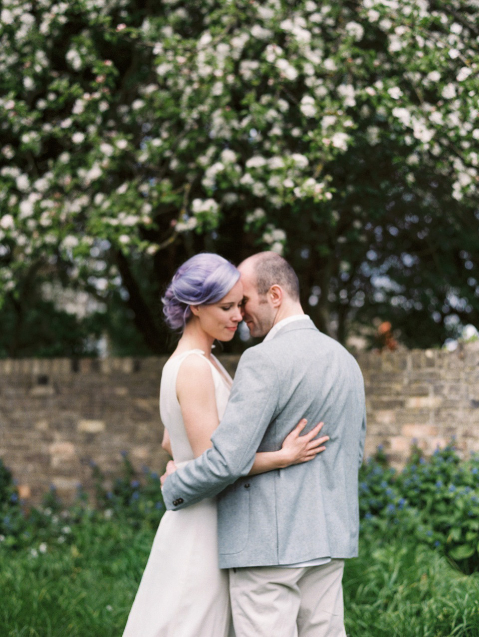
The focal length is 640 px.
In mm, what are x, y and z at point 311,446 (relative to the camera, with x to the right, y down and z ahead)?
(252, 448, 2244)

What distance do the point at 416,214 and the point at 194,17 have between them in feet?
9.67

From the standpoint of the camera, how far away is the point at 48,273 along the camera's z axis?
32.1 ft

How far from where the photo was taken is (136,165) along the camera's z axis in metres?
5.69

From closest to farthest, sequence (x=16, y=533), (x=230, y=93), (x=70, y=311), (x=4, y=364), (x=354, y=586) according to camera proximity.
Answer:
(x=354, y=586) < (x=230, y=93) < (x=16, y=533) < (x=4, y=364) < (x=70, y=311)

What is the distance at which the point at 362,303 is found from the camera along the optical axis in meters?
8.80

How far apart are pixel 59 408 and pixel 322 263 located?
10.4 feet

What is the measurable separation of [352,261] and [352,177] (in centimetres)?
250

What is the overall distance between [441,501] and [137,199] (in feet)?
10.4

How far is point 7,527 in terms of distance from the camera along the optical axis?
566cm

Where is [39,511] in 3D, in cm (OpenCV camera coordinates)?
(-190, 183, 608)

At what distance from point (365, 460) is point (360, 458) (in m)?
3.05

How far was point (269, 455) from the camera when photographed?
88.2 inches

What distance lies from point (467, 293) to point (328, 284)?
169 centimetres

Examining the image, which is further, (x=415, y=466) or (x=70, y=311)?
(x=70, y=311)

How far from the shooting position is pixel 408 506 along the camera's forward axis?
16.1 ft

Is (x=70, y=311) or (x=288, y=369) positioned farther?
(x=70, y=311)

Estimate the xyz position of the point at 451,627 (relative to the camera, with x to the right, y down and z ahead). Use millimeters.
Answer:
(1133, 1651, 3432)

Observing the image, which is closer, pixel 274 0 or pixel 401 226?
pixel 274 0

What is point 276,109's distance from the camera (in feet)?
15.5

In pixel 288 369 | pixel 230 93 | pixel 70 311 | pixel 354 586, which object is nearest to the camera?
pixel 288 369

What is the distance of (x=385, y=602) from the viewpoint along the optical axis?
12.7ft

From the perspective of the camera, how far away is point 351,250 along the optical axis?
6.57 meters
